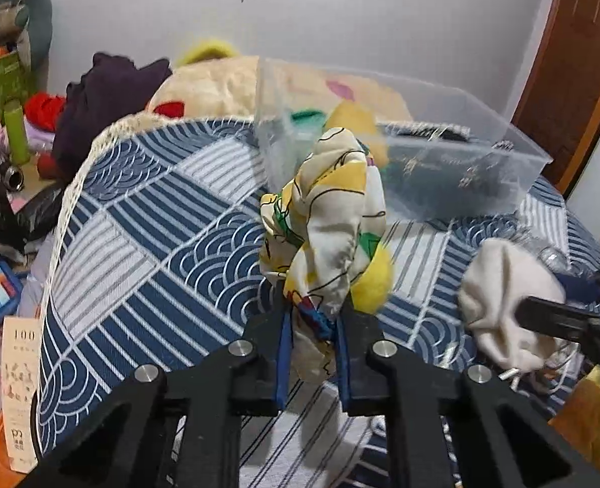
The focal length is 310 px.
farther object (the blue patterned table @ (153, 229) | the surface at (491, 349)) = blue patterned table @ (153, 229)
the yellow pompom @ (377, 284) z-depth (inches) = 6
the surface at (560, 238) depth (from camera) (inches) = 10
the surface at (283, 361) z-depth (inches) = 3
